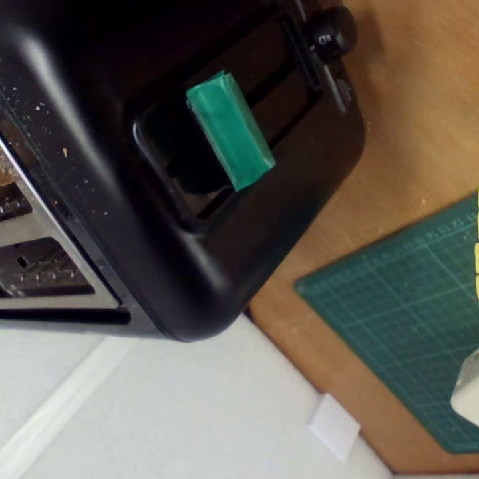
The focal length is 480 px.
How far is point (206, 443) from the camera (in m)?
0.65
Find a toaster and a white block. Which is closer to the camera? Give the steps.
Toaster: pixel (122, 247), depth ≈ 29.8 cm
White block: pixel (334, 426), depth ≈ 74.0 cm
Comparison: 29.8 < 74.0
Closer to the camera: toaster
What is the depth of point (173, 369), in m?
0.67
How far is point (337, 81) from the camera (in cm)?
40.3
